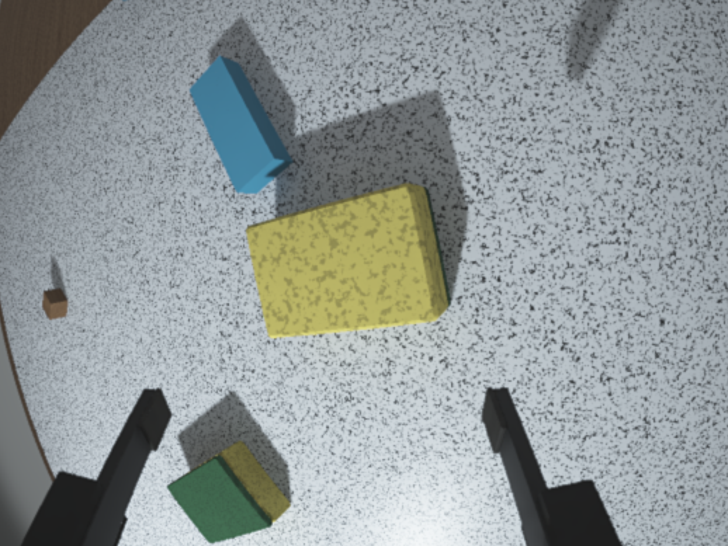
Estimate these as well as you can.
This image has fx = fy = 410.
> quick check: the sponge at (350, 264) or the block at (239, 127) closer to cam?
the sponge
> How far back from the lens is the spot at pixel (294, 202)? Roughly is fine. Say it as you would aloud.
two hundred thirty-nine millimetres
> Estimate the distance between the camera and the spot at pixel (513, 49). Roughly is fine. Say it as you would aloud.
one hundred seventy-five millimetres
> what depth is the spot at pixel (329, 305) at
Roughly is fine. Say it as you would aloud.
two hundred four millimetres
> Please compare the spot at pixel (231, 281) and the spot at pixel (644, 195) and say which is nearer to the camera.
the spot at pixel (644, 195)
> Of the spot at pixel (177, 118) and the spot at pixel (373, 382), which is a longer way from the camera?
the spot at pixel (177, 118)
